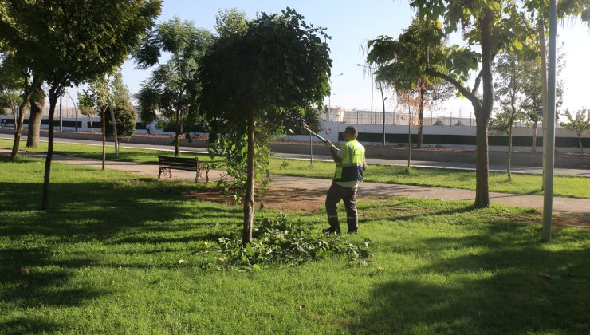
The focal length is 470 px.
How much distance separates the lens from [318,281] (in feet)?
14.9

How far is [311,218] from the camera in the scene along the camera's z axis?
26.0 ft

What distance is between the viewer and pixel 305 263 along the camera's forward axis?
17.0 ft

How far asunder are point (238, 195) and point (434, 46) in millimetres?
4921

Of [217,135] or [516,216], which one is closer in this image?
[217,135]

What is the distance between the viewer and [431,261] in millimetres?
5332

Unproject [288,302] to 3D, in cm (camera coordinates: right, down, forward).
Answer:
(-6, 116, 398)

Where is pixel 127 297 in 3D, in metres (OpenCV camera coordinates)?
(-1.45, 1.12, 4.04)

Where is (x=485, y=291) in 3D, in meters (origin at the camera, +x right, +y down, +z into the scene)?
(1.76, 1.15, 4.31)

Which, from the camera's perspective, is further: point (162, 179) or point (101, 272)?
point (162, 179)

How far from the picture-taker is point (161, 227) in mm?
6938

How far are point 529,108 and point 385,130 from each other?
1746cm

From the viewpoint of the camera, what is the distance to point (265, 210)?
344 inches

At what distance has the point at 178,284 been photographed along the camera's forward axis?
4.38m

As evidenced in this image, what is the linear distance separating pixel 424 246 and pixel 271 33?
331 cm

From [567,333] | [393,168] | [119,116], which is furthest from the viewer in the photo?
[119,116]

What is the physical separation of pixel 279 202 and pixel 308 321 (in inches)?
255

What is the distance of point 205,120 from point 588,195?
33.9 ft

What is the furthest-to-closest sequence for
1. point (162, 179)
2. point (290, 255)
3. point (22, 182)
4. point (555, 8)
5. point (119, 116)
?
point (119, 116)
point (162, 179)
point (22, 182)
point (555, 8)
point (290, 255)

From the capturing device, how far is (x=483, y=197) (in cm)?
937

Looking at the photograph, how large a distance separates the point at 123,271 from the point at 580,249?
5674 mm

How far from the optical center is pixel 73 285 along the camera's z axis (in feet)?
14.2

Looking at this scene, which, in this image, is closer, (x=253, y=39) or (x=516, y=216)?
(x=253, y=39)
